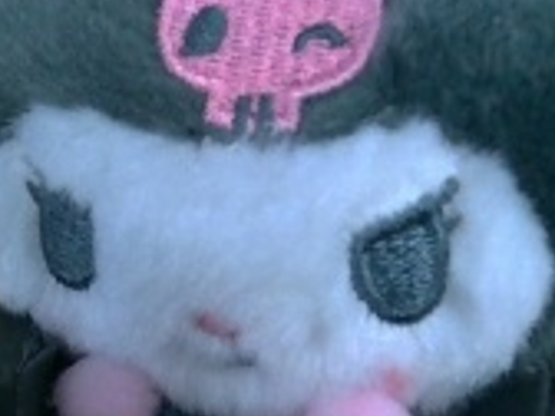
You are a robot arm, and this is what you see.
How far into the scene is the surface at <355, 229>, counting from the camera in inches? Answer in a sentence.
The image puts the surface at <355, 229> at a depth of 2.7 inches.
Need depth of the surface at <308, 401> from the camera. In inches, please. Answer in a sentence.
The z-distance from the camera to the surface at <308, 401> is 2.8 inches.
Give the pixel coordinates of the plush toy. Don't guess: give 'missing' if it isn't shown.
<282, 252>
